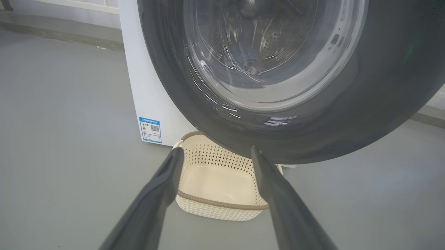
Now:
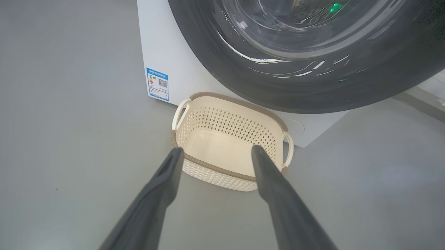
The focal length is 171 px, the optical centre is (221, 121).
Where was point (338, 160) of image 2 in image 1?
[327, 175]
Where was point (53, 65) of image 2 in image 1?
[48, 123]
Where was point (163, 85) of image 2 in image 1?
[155, 130]
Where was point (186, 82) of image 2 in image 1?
[176, 124]
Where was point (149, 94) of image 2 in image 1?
[143, 139]
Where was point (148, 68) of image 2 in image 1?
[140, 117]
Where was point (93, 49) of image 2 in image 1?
[85, 103]
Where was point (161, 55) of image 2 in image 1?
[152, 104]
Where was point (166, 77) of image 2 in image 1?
[158, 123]
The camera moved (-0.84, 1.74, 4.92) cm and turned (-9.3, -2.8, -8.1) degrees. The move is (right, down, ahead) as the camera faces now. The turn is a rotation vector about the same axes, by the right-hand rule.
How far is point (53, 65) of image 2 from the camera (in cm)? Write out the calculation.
In image 1: (48, 123)
Lens distortion: too large to triangulate
Depth by eye: about 55.5 cm
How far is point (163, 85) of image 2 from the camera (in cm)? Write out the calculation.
In image 1: (155, 130)
Lens distortion: small
Corrected for the turn = (155, 130) rotated by (9.3, 2.8, 8.1) degrees = (165, 94)
Disparity in y = 94 - 85 = 9 px, too small to triangulate
Depth by eye: about 51.2 cm
